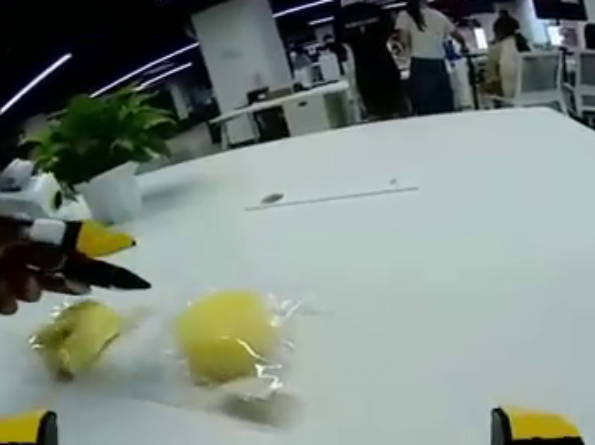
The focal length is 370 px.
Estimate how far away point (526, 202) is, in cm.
38.5
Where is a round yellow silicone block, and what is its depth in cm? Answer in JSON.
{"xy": [227, 331], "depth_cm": 27.5}
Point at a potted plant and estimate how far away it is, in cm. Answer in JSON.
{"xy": [91, 148], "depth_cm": 73.9}
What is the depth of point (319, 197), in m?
0.591
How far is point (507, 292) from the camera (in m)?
0.268
